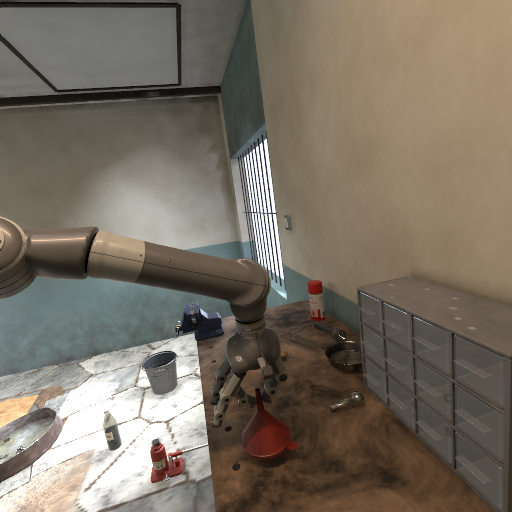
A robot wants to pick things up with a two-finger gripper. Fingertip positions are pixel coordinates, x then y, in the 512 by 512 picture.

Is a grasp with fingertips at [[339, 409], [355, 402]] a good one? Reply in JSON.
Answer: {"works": false, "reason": "too_narrow"}

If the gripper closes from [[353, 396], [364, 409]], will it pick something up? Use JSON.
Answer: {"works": true}

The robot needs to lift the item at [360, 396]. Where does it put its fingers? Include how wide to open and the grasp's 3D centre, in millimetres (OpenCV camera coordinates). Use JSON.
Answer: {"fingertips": [[338, 400], [348, 415]], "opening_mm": 61, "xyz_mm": [228, 396, 788]}

